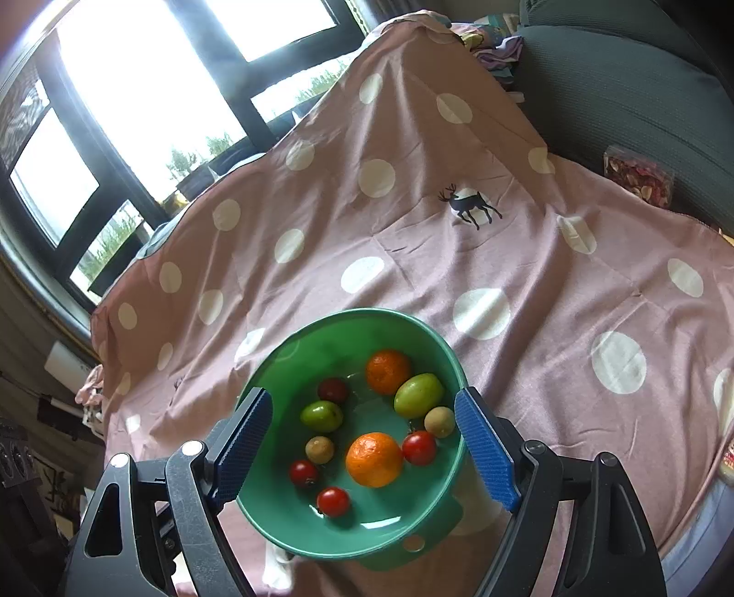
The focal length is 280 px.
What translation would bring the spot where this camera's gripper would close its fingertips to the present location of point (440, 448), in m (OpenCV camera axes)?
(0.059, 0.072, 0.077)

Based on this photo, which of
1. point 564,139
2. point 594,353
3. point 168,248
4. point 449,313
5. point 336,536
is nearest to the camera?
point 336,536

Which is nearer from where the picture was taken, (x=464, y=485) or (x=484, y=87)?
(x=464, y=485)

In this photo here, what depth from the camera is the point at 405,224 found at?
1.401 ft

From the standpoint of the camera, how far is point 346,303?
367mm

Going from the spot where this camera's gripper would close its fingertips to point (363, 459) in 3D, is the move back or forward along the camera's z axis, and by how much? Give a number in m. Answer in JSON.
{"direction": "forward", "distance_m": 0.064}

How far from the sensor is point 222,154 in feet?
3.254

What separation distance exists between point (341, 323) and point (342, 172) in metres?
0.345

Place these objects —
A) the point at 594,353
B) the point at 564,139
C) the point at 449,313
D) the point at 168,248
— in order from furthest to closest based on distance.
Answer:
1. the point at 168,248
2. the point at 564,139
3. the point at 449,313
4. the point at 594,353

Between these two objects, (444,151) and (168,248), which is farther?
(168,248)

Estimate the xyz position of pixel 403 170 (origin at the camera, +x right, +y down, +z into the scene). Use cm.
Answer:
(6.2, -24.1, 42.7)

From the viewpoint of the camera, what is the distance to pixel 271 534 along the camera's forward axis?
14.2cm

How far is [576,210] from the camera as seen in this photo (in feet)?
1.062

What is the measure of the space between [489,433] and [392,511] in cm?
16.6

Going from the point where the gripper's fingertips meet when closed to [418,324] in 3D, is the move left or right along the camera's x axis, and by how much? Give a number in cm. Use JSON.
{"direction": "right", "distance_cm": 3.8}

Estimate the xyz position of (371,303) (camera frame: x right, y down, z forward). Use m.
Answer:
(0.007, -0.015, 0.353)

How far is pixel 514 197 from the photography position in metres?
0.361

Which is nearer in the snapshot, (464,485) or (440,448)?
(464,485)

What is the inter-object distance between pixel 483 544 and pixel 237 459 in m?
0.191

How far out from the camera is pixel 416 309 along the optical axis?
0.318 m

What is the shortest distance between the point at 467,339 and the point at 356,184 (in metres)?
0.339

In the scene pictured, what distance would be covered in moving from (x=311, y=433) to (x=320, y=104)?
0.593 meters

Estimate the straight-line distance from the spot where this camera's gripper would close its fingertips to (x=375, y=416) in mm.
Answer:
142

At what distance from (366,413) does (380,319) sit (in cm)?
9.5

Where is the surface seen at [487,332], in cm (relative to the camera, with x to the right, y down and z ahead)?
(12.2, 1.8, 26.6)

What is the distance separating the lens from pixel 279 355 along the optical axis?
0.265 m

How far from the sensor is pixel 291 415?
27.7 cm
